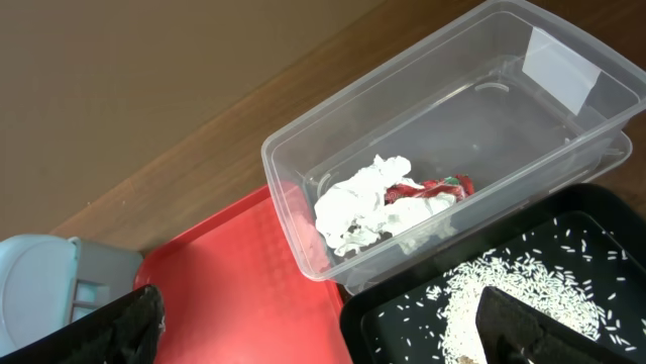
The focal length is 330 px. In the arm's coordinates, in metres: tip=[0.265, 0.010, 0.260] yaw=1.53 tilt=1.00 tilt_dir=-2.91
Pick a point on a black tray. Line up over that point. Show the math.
Black tray: pixel (586, 208)
Spot straight below the gripper: (431, 348)
Gap right in the picture ≈ 0.161 m
Gap up in the picture ≈ 0.115 m
Picture right, in the arm's axes = (cos(yaw), sin(yaw)) = (cos(1.53), sin(1.53)) = (0.041, 0.999)
Picture up, in the arm's axes = (-sin(yaw), cos(yaw)) = (-0.999, 0.041)
Move = gap right · picture right + gap up · picture up = 0.161 · (0.041, 0.999) + 0.115 · (-0.999, 0.041) = (-0.108, 0.166) m
New position = tip + move = (0.265, 0.010) + (-0.108, 0.166) = (0.157, 0.176) m
Length of the move = √((-0.108)² + 0.166²) = 0.198 m
Lined up before the move (within 0.02 m)? 0.198 ≥ 0.02, so no
